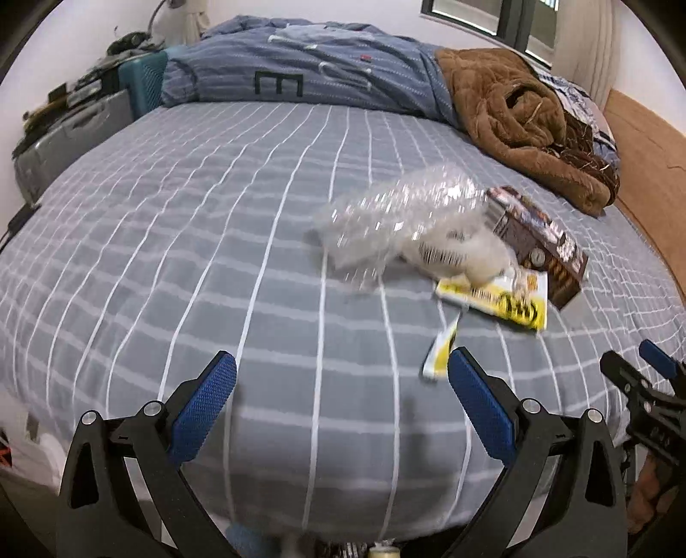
- point (x=401, y=212) z-depth: 7.5 inches
- Distance (point (x=338, y=83), point (x=151, y=259)): 27.6 inches
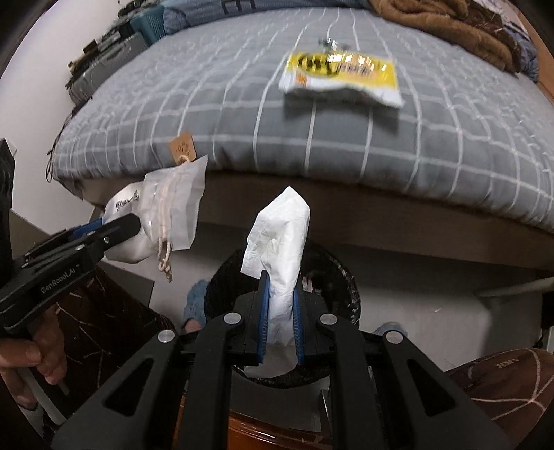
- point (x=340, y=305) z-depth: 14.1 inches
- Distance (point (x=116, y=255), point (x=278, y=90)): 8.1 inches
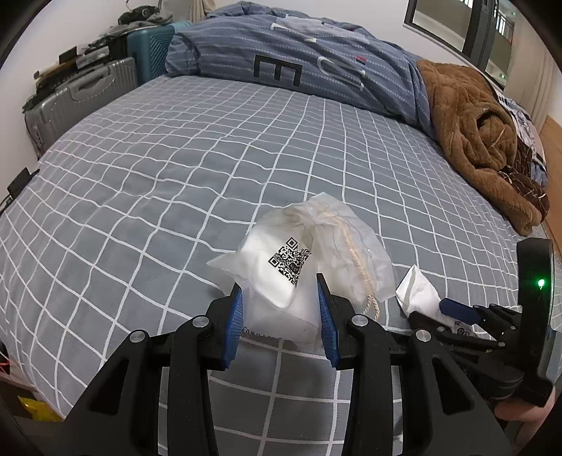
- point (x=239, y=93) z-depth: 20.1 inches
- Distance (point (x=337, y=180), point (x=196, y=290)): 9.0 inches
